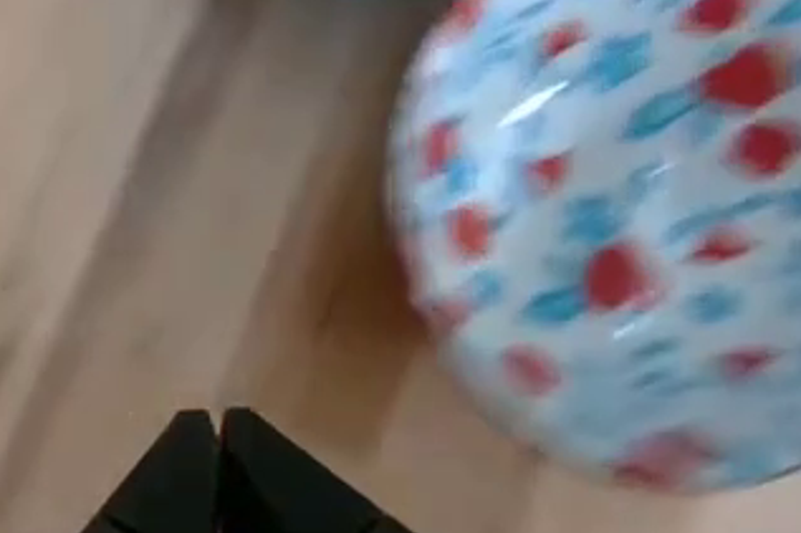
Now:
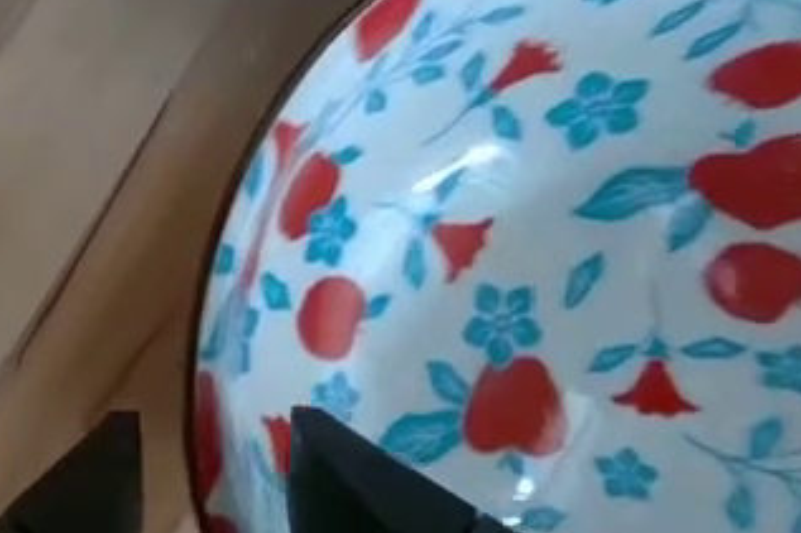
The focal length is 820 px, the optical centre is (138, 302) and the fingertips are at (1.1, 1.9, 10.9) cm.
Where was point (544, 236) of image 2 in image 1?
[609, 153]
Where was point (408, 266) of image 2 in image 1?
[522, 189]
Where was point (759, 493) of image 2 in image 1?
out of view
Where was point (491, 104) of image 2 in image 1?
[549, 69]
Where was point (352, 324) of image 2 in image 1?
[490, 235]
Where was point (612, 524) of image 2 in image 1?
[710, 337]
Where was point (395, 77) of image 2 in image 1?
[480, 57]
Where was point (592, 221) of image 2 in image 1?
[640, 136]
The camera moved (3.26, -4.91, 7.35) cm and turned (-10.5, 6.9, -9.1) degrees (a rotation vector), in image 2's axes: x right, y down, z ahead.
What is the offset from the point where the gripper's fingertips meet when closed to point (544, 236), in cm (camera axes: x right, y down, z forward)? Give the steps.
Match in image 1: (609, 153)
Lens distortion: small
Without the rotation = (609, 153) rotated by (10.5, -6.9, 9.1) degrees = (531, 75)
Parallax in y = 75 - 236 = -161 px
Pixels from centre = 75 - 302 = -227 px
Depth = (focal length · move down - pixels from centre · move ahead) / parallax = (820 · (-4.91) - (-227) · 7.35) / (-161) = (-4026.2 - (-1668.45)) / (-161) = -2357.75 / (-161) = 14.6 cm
Right of the camera = (x - centre x) · depth / focal length = (544 - 138) · 14.6 / 820 = 7.2 cm
Down from the camera = (y - centre y) · depth / focal length = (236 - 302) · 14.6 / 820 = -1.2 cm
From the fingertips = (right, down, depth) - fingertips = (7.2, -1.2, 14.6) - (1.1, 1.9, 10.9) = (6.1, -3.1, 3.7) cm
Would the fingertips close on that exact spot? no
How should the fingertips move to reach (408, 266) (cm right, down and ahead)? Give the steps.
Match in image 1: (522, 189)
Lens distortion: small
Without the rotation = (522, 189) rotated by (10.5, -6.9, 9.1) degrees = (443, 95)
Parallax in y = 95 - 266 = -171 px
Pixels from centre = 95 - 302 = -207 px
Depth = (focal length · move down - pixels from centre · move ahead) / parallax = (820 · (-4.91) - (-207) · 7.35) / (-171) = (-4026.2 - (-1521.45)) / (-171) = -2504.75 / (-171) = 14.6 cm
Right of the camera = (x - centre x) · depth / focal length = (408 - 138) · 14.6 / 820 = 4.8 cm
Down from the camera = (y - centre y) · depth / focal length = (266 - 302) · 14.6 / 820 = -0.6 cm
From the fingertips = (right, down, depth) - fingertips = (4.8, -0.6, 14.6) - (1.1, 1.9, 10.9) = (3.7, -2.5, 3.7) cm
Would the fingertips close on that exact spot? no
